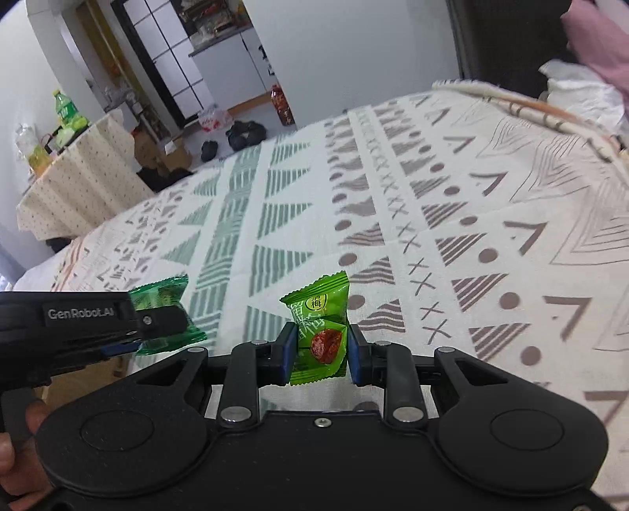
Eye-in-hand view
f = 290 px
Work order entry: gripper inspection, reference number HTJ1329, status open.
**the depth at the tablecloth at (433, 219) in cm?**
26.4

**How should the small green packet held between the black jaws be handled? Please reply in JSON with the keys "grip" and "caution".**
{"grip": "Hold it gently but securely with light pressure", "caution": "Avoid squeezing hard enough to crush or tear the wrapper"}

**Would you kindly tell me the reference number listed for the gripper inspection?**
The reference number for the gripper inspection is HTJ1329.

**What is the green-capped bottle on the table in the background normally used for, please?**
Holding a drink

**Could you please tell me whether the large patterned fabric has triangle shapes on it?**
Yes, the fabric is decorated with triangle shapes.

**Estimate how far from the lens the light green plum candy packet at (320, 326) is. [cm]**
13.2

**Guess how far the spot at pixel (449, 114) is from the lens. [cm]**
36.3

